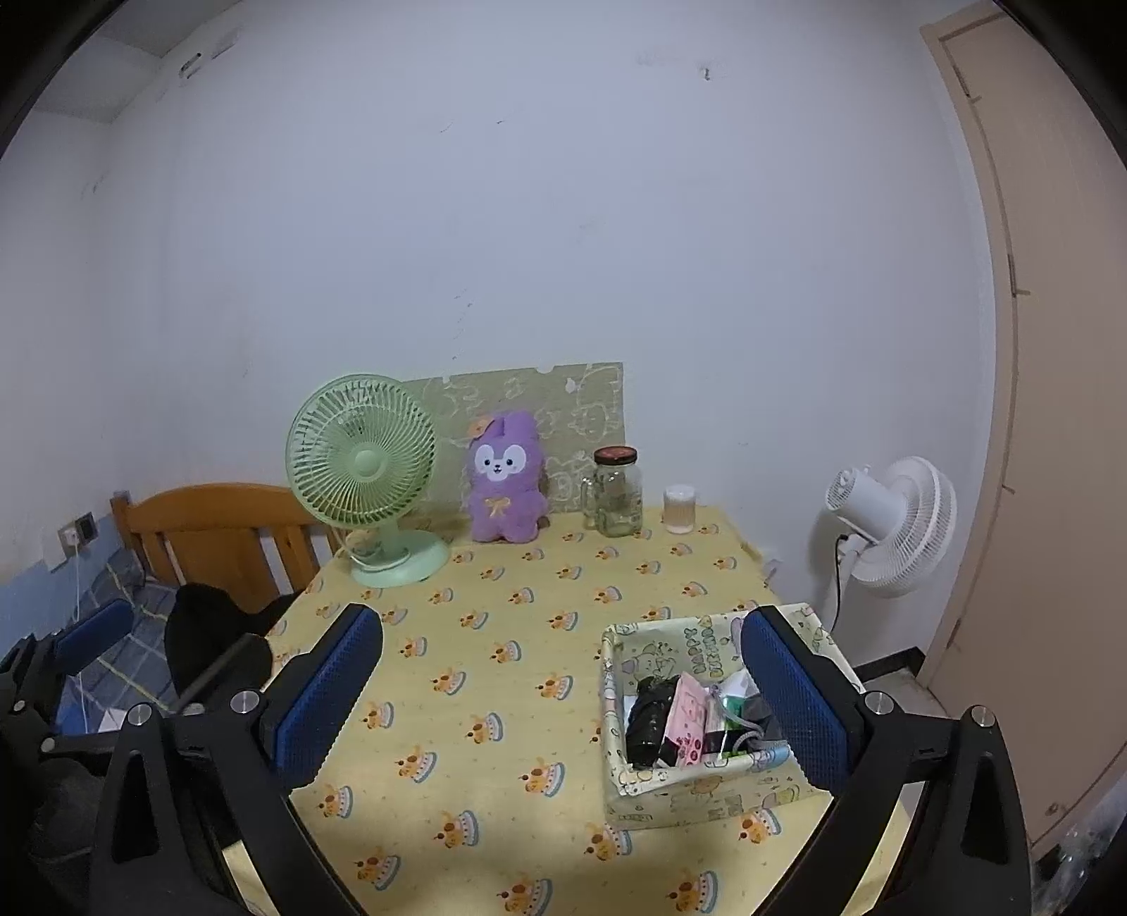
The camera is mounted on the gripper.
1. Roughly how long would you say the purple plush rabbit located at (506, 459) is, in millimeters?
221
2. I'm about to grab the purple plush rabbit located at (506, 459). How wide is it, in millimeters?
117
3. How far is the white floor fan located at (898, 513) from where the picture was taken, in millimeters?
625
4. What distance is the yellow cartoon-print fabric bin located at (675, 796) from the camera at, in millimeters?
216
